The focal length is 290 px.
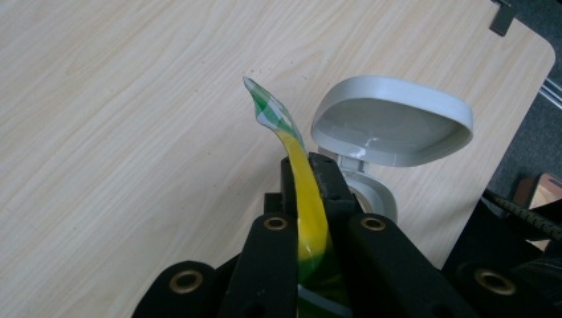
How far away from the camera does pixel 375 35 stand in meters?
0.336

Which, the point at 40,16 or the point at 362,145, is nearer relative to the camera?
the point at 362,145

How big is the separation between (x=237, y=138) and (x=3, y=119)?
0.725 ft

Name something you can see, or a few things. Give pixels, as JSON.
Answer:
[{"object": "flat green-and-white checked seal strip", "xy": [272, 113]}]

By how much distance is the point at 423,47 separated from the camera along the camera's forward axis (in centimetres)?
34.0

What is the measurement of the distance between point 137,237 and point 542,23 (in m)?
1.562

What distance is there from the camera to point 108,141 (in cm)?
27.7

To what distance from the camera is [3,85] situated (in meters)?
0.277

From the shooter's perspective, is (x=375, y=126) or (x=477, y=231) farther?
(x=477, y=231)

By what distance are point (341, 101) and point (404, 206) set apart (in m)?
0.211

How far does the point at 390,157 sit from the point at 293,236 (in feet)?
0.452

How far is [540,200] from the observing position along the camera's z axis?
2.998 ft

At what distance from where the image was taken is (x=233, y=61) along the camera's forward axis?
0.309 meters

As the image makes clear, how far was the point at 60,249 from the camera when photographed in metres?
0.254

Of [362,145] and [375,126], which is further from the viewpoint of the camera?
[362,145]

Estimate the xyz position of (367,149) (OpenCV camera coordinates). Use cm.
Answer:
(5.7, -0.7, 18.8)

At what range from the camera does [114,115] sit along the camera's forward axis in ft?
0.929

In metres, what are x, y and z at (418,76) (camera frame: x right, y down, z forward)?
(0.159, -0.096, 0.332)
